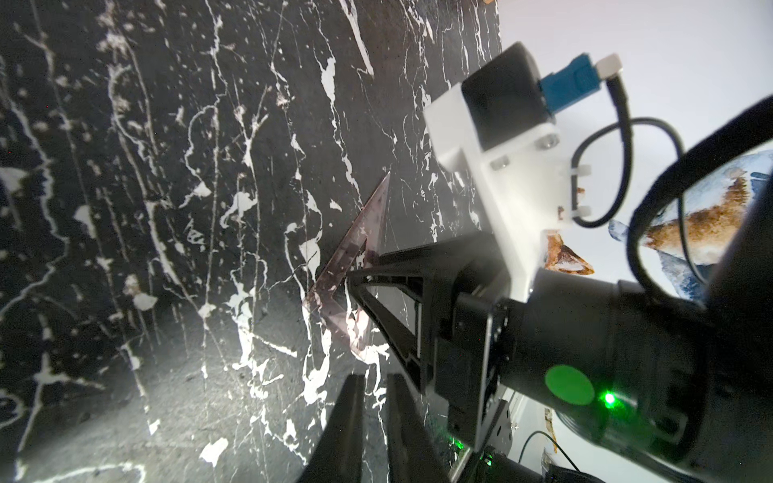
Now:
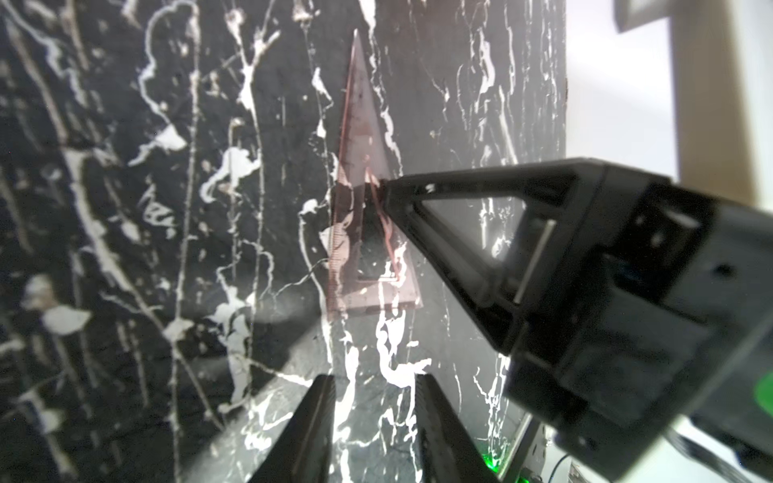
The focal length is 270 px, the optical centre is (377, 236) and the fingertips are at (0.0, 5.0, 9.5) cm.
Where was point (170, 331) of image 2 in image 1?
[202, 311]
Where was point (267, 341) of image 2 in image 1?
[264, 321]
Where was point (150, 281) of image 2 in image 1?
[190, 279]
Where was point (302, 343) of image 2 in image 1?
[289, 324]
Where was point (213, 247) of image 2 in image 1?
[228, 257]
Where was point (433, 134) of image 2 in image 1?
[384, 169]
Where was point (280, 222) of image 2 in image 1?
[271, 239]
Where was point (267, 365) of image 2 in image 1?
[264, 338]
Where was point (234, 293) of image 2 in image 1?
[241, 287]
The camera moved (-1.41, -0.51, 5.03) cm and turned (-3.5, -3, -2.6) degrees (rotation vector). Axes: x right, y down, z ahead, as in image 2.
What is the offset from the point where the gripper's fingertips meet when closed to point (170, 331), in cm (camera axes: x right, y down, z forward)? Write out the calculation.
In image 1: (202, 311)
Lens distortion: small
Without the rotation = (202, 311) rotated by (3.5, 3, 2.6) degrees = (221, 284)
Shift in x = 221 − 170 = 51 px
Pixels from centre = 221 − 377 = -156 px
Depth = (focal length × move right − pixels from centre × move ahead) ÷ shift = (270 × (-1.41) − (-156) × 5.03) ÷ 51 = (-380.7 − (-784.68)) ÷ 51 = 403.98 ÷ 51 = 7.9 cm
Right of the camera ≈ -6.1 cm
Down from the camera ≈ 2.6 cm
Offset = (right, down, depth) − fingertips = (-6.1, 2.6, 7.9) − (0.0, 5.0, 9.5) = (-6.1, -2.4, -1.6) cm
Would the fingertips close on that exact spot? no
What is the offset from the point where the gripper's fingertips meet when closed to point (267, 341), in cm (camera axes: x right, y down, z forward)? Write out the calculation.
In image 1: (264, 321)
Lens distortion: small
Without the rotation = (264, 321) rotated by (3.5, 3, 2.6) degrees = (279, 297)
Shift in y = 297 − 341 = -44 px
Pixels from centre = 297 − 236 = 61 px
Depth = (focal length × move down − pixels from centre × move ahead) ÷ shift = (270 × (-0.51) − 61 × 5.03) ÷ (-44) = (-137.7 − 306.83) ÷ (-44) = -444.53 ÷ (-44) = 10.1 cm
Right of the camera ≈ -4.1 cm
Down from the camera ≈ 3.7 cm
Offset = (right, down, depth) − fingertips = (-4.1, 3.7, 10.1) − (0.0, 5.0, 9.5) = (-4.1, -1.3, 0.6) cm
Would the fingertips close on that exact spot? maybe
